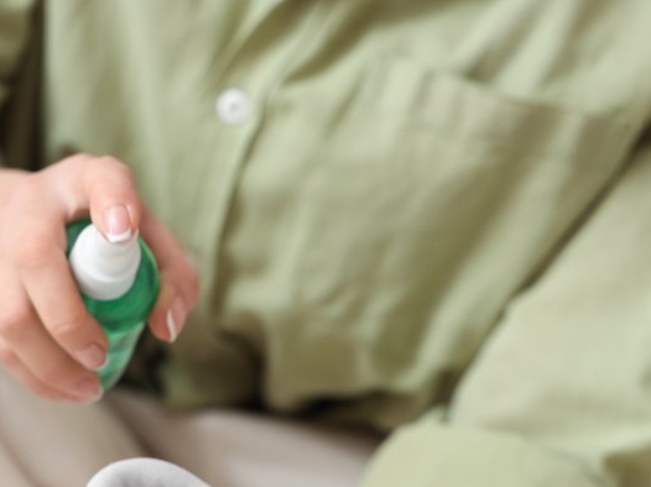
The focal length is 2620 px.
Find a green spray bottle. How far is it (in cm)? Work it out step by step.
Location: (113, 289)
Endpoints: (87, 219), (121, 376)
Apparent size = sqrt((121 - 87)^2 + (376 - 219)^2) = 161 px
Physical size ≈ 5.8 cm
Distance = focal length * physical size / apparent size = 2620 * 5.8 / 161 = 94.4 cm
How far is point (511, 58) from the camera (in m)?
1.179
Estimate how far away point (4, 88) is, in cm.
122.7
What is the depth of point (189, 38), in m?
1.160
